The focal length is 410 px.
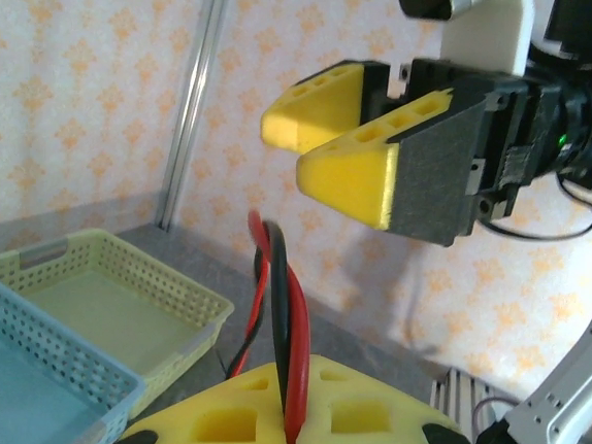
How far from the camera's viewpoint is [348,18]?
0.748 m

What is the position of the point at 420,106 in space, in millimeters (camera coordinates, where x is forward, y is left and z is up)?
(155, -47, 44)

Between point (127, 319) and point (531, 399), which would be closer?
point (531, 399)

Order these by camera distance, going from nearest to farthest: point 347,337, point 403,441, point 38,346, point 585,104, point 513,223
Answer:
point 403,441 → point 585,104 → point 38,346 → point 513,223 → point 347,337

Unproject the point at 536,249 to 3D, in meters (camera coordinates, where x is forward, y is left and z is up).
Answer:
(0.725, -0.433, -0.050)

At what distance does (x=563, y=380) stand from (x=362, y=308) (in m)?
0.462

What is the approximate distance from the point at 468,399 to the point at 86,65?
34.68 inches

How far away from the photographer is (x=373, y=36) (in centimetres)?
74.0

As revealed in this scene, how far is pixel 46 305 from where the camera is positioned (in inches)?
23.68

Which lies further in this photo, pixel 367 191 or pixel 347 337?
pixel 347 337

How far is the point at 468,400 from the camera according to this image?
74.7cm

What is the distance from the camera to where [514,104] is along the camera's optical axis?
151mm

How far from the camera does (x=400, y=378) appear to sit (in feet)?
2.412

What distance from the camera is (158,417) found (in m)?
0.067

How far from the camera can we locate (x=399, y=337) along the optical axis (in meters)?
0.858

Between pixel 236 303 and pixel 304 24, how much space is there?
55.1 centimetres

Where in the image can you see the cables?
(278, 291)

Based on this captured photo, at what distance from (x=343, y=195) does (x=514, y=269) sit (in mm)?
715
